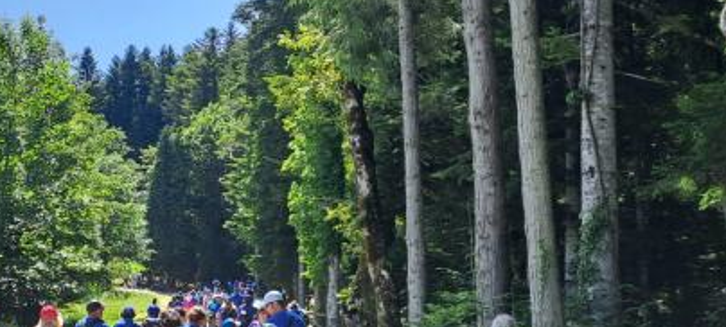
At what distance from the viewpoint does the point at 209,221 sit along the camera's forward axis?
7912cm

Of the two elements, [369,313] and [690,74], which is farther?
[369,313]

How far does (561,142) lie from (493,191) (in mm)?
4596

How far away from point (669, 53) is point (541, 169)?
265 inches

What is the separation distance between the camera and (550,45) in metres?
15.3

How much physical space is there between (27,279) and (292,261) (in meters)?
15.8

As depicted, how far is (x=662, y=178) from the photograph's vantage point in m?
14.5

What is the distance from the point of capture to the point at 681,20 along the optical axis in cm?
1467

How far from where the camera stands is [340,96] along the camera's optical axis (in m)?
22.6

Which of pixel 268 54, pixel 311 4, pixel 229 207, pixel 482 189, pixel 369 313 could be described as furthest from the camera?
pixel 229 207

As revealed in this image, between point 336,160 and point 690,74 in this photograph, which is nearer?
point 690,74

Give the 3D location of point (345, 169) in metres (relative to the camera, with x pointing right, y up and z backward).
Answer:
(-0.58, -0.21, -28.72)

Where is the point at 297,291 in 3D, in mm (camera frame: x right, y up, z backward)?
(-3628, -7039, -48096)

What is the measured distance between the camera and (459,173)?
793 inches

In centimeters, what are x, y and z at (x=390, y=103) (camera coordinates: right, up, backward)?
(69, 153, -2255)

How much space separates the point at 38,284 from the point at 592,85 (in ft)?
87.9

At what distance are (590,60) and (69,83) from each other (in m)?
31.4

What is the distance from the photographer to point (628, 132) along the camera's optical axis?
1782cm

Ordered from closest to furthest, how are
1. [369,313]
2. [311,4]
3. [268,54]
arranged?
[311,4] < [369,313] < [268,54]

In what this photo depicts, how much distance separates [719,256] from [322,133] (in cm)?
1302

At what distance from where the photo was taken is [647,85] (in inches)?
704

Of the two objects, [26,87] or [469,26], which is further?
[26,87]

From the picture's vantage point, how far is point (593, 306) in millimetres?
12498
